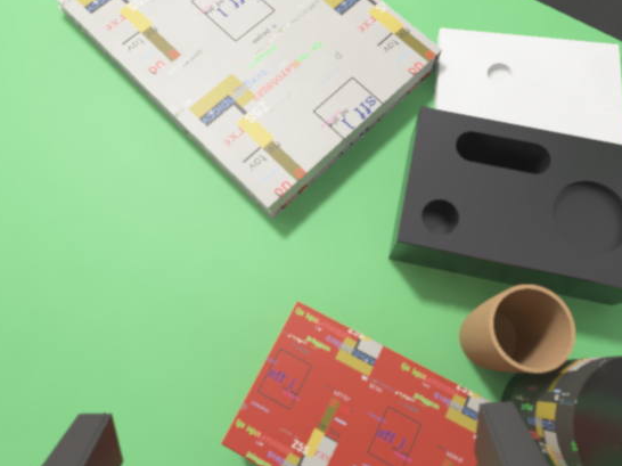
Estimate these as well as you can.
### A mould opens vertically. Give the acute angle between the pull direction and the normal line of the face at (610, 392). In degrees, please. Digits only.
62

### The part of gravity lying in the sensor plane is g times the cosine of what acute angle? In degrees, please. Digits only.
74

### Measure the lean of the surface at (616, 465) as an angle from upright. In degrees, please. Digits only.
28

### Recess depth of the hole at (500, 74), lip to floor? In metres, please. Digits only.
0.005

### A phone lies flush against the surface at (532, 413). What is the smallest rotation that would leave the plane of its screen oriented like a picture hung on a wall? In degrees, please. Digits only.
0

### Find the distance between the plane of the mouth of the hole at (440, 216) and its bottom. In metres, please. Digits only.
0.015

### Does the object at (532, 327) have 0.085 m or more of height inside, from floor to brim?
no

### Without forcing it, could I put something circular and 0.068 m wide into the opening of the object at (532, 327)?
no

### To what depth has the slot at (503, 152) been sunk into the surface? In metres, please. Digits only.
0.033

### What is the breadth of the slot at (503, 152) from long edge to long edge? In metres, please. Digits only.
0.018

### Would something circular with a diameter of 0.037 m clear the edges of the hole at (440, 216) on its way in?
no

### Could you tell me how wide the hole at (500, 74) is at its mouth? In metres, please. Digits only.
0.016

